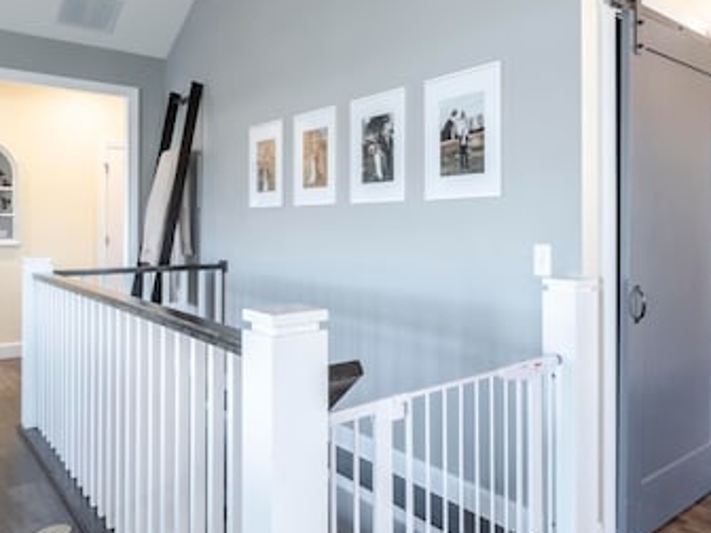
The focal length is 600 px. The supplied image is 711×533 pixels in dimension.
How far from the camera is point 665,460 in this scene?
239 cm

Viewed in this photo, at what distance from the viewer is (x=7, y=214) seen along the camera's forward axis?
585 centimetres

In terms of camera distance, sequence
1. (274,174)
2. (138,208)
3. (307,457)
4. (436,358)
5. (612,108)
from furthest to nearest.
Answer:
(138,208)
(274,174)
(436,358)
(612,108)
(307,457)

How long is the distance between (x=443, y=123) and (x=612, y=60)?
768mm

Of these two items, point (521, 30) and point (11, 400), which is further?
point (11, 400)

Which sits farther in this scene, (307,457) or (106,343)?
(106,343)

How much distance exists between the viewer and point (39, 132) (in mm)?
5901

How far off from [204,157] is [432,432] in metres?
3.14

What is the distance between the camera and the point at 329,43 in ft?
11.1

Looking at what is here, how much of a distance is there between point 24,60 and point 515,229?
14.2 feet

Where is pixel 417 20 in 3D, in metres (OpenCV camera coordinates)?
(0.30, -1.17, 2.72)

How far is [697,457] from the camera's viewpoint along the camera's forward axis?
256 centimetres

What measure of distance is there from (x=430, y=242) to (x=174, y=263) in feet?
10.3

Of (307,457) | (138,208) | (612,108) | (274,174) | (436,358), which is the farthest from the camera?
(138,208)

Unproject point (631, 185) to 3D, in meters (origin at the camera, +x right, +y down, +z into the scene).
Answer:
(1.05, -0.31, 2.13)

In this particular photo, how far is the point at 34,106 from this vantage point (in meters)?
5.85

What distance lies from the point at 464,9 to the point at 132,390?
6.50 feet

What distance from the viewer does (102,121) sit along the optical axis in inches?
245

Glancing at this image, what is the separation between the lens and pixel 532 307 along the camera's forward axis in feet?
7.45

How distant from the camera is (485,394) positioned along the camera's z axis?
2.50 metres

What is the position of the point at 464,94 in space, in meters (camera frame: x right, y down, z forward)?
(0.48, -0.75, 2.48)

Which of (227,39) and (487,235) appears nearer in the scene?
(487,235)

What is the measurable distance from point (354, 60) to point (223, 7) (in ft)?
5.97
